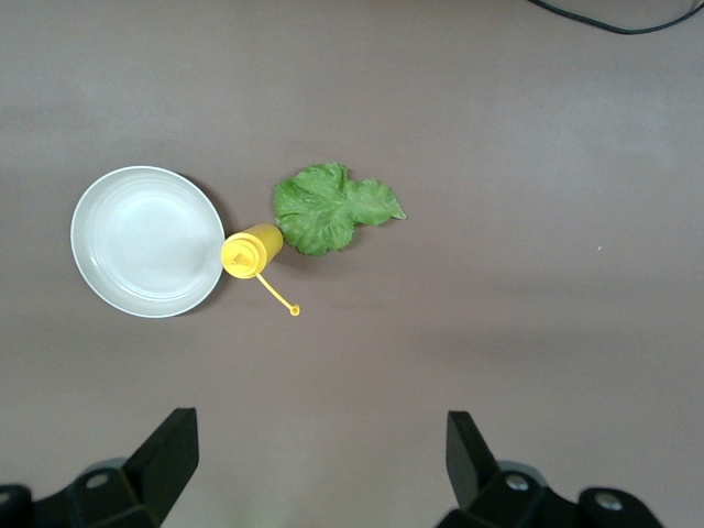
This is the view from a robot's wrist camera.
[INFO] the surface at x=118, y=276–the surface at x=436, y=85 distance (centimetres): 49
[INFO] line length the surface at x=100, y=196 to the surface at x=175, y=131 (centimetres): 13
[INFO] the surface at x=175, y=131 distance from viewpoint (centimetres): 54
